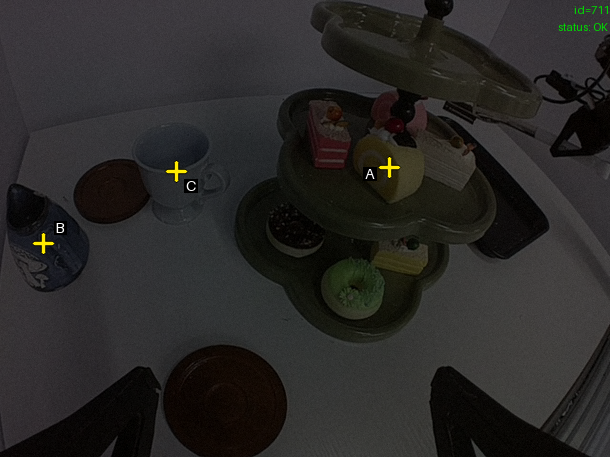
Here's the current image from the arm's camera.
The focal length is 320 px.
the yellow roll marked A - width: 6.3 centimetres.
